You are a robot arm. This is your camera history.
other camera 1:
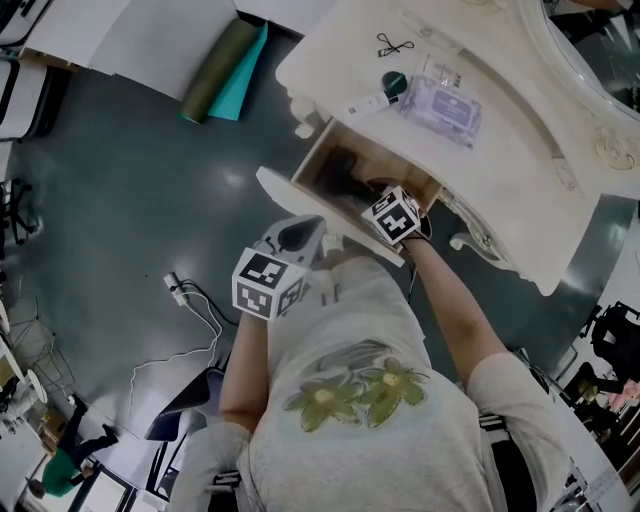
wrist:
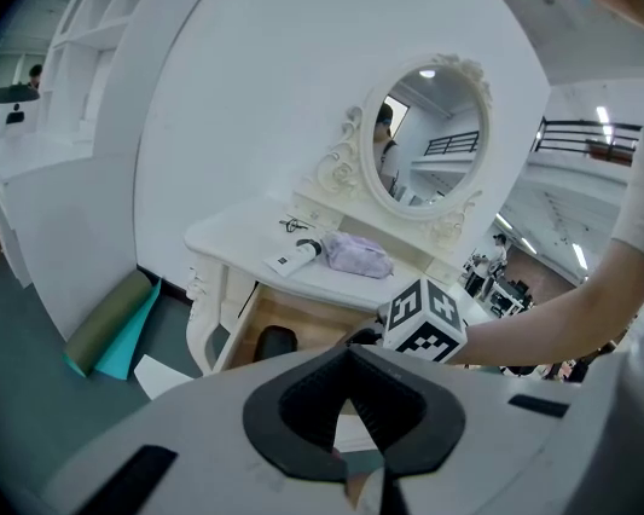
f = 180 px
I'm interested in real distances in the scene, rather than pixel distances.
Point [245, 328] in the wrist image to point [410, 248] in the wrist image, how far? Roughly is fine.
As the crow flies, point [245, 328] in the wrist image to point [410, 248] in the wrist image is 0.58 m.
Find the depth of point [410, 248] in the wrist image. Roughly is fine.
Point [410, 248] in the wrist image has a depth from the camera of 0.62 m.
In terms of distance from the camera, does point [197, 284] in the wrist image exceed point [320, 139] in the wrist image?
no
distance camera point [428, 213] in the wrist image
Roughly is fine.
The range from the camera to point [428, 213] in the wrist image is 0.63 m.
